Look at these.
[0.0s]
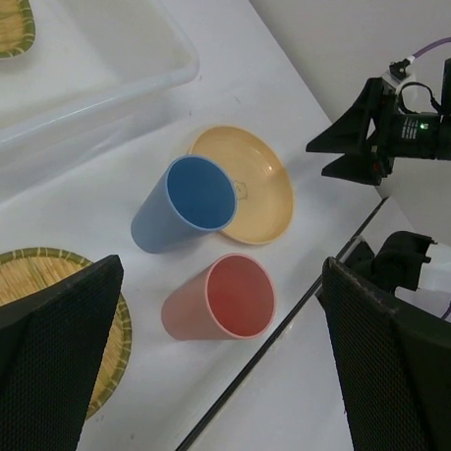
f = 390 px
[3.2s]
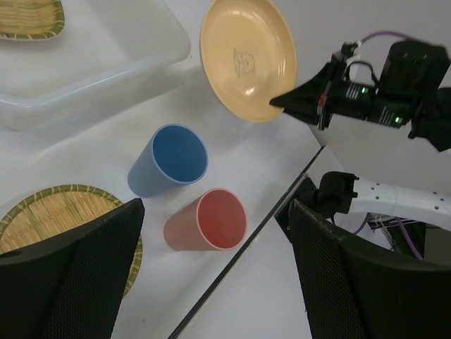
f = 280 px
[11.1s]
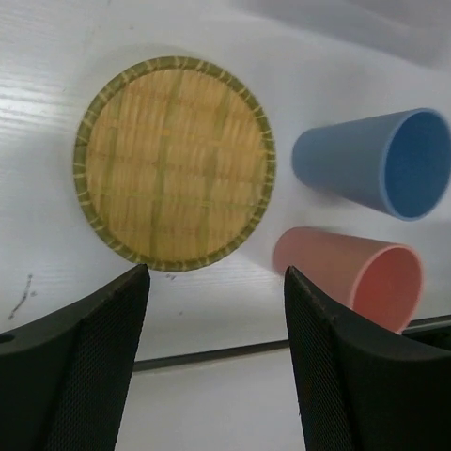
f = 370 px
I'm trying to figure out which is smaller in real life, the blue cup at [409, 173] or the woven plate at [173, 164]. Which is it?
The blue cup
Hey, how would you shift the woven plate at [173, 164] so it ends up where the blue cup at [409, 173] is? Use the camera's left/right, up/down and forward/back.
Right: 21.0 centimeters, down: 0.5 centimeters, forward: 1.4 centimeters
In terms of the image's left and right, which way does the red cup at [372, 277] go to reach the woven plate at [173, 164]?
Left
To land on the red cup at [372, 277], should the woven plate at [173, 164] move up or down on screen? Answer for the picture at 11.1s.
Down
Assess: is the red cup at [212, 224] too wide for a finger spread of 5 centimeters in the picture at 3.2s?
Yes
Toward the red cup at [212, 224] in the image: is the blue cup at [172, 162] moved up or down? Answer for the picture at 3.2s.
Down
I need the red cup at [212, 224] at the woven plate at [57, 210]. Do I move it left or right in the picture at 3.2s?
Left
